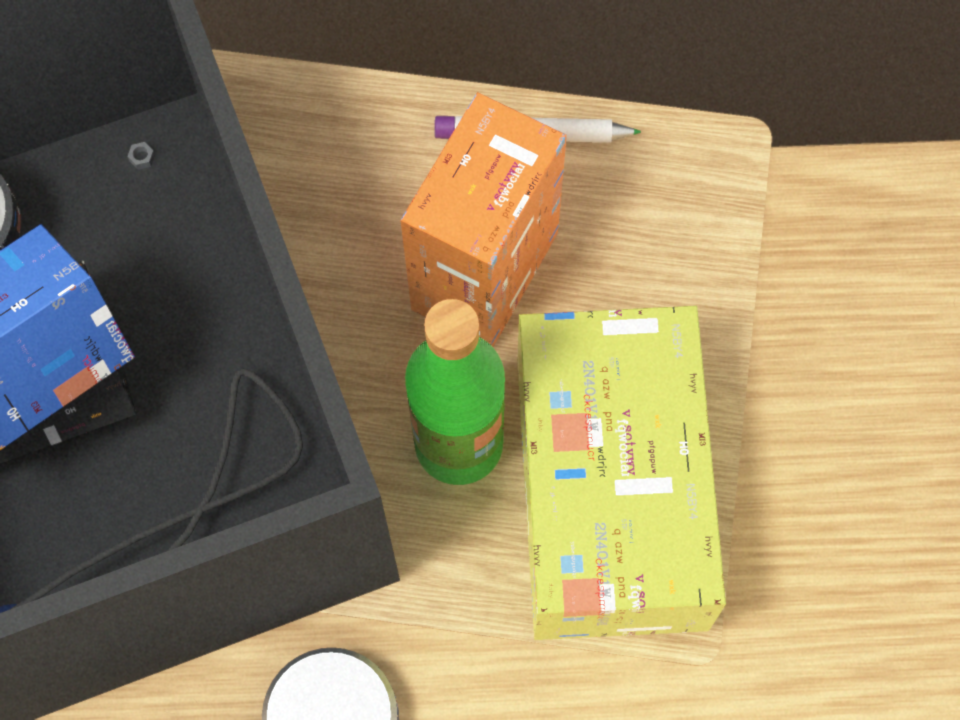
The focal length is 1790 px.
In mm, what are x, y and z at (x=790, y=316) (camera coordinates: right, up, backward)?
(215, 30, -1237)

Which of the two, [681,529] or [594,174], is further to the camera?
[594,174]

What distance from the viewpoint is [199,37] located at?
3.476ft

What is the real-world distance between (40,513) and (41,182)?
24.2 cm

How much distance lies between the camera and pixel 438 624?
116.6cm

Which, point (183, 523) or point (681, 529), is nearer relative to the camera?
point (681, 529)

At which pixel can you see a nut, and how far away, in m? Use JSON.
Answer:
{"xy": [138, 149], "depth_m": 1.270}

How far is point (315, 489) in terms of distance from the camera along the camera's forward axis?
1193 millimetres

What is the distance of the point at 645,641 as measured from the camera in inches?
45.74

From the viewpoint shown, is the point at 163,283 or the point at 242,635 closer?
the point at 242,635

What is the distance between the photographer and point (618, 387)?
1.12 m

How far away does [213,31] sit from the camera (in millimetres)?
1772

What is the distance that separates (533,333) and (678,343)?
92 mm

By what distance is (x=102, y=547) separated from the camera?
1.18 metres

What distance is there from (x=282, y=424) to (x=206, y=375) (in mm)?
64

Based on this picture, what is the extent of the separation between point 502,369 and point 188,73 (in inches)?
13.96

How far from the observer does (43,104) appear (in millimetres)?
1226

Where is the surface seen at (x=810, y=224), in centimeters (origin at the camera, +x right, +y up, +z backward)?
(23.3, 9.5, -125.9)

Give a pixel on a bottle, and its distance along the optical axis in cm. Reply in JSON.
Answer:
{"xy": [456, 397], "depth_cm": 104.5}
